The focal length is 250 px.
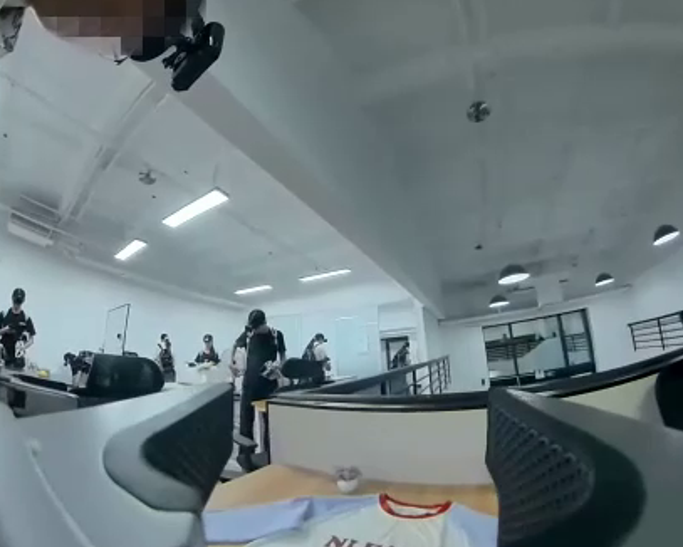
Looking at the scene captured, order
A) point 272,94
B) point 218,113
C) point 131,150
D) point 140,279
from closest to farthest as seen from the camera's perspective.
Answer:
point 218,113 < point 272,94 < point 131,150 < point 140,279

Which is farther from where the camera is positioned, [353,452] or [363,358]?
[363,358]

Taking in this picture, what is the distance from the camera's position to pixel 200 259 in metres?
5.811

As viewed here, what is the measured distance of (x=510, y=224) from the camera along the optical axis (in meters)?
4.320

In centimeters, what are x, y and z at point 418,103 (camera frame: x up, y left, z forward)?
(177.4, -78.8, 226.7)

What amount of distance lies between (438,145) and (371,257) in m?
1.670

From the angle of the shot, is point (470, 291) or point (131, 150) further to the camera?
point (470, 291)

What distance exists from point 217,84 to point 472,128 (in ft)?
9.173

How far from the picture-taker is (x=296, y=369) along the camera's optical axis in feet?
4.855

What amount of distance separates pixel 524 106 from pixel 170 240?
21.113 feet

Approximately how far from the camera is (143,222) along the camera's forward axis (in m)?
4.154

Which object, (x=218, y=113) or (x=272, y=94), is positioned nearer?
(x=218, y=113)

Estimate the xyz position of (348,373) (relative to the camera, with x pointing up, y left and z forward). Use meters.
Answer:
(-2.173, -0.134, 5.324)

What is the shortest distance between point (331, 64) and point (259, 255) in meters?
4.670

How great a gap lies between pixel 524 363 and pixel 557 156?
501.9cm

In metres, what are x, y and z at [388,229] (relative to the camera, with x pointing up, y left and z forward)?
(0.473, -0.497, 2.634)

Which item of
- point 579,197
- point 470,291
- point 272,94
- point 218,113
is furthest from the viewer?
point 470,291

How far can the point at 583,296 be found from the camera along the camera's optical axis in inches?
192.74

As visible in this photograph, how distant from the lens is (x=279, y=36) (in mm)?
1195

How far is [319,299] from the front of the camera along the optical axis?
6.256m

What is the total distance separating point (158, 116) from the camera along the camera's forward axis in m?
2.237

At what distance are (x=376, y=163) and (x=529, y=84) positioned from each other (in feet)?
6.171

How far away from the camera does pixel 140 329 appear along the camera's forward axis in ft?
15.045
